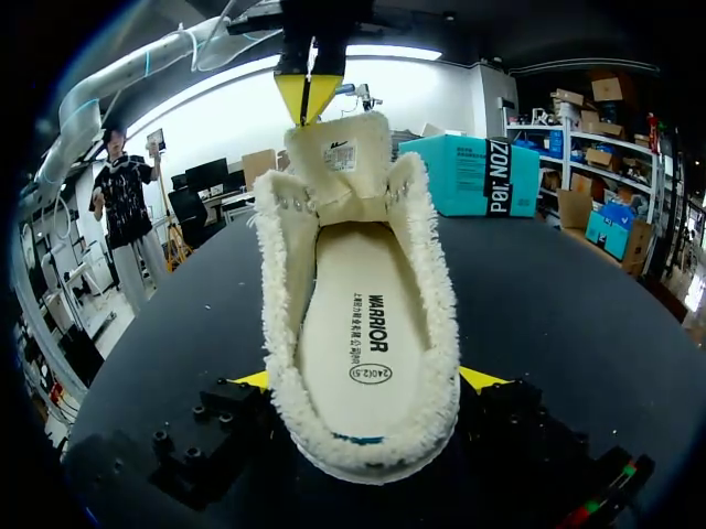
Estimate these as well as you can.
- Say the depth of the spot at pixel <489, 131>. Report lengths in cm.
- Approx. 247.4 centimeters
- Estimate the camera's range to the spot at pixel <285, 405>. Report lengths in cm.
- Approx. 6.4 centimeters
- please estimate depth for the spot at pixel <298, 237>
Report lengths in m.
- Approx. 0.117 meters
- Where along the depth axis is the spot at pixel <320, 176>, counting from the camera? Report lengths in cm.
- Approx. 14.1 centimeters
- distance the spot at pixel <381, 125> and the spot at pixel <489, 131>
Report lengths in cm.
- Approx. 356.3 centimeters
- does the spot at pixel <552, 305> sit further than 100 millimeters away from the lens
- Yes
